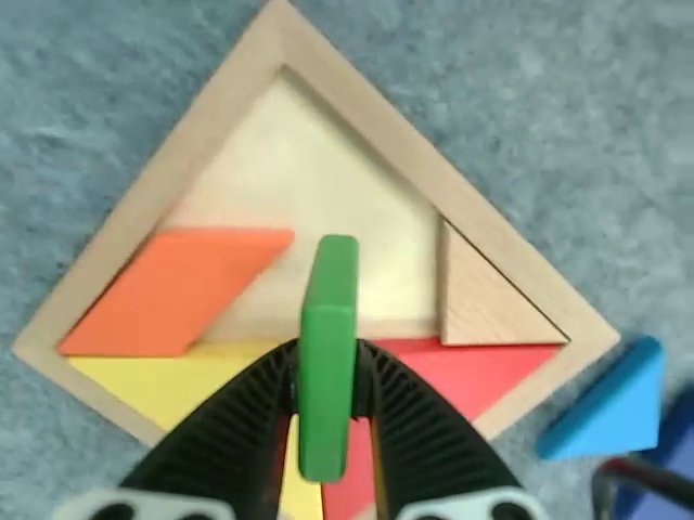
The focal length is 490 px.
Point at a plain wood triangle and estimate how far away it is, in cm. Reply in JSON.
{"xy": [482, 298], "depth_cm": 13.0}
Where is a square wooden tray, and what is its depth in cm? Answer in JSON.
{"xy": [428, 173], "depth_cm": 12.0}
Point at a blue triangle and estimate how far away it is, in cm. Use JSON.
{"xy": [612, 407], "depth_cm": 14.2}
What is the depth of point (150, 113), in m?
0.122
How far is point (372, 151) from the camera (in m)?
0.121
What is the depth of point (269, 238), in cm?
12.6
